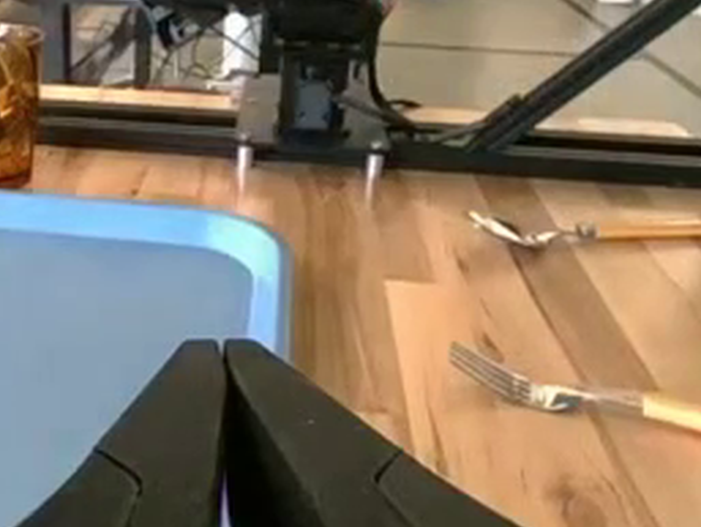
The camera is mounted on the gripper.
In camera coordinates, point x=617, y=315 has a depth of 57.6 centimetres.
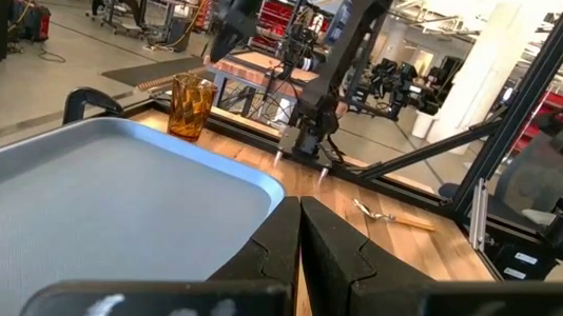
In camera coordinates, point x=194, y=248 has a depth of 40.0 centimetres.
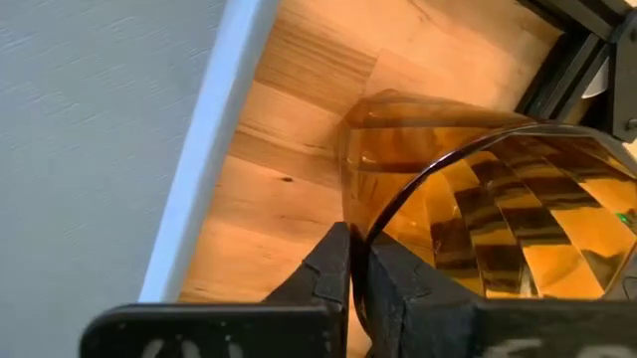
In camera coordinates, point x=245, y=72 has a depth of 14.3 centimetres.
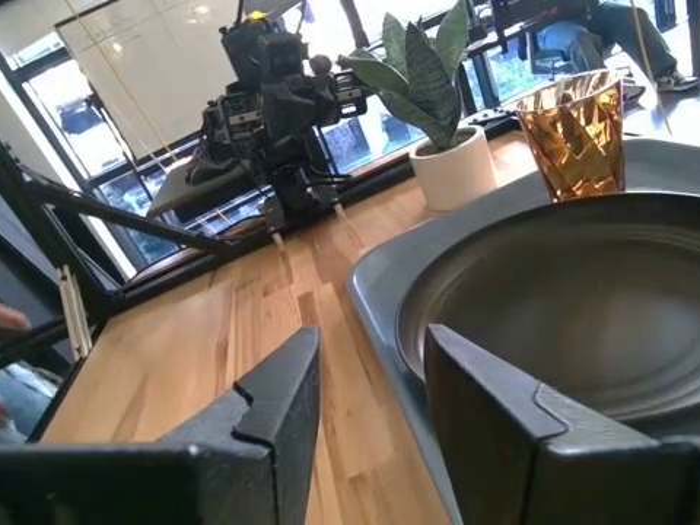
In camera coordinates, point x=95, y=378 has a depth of 57.8 centimetres.
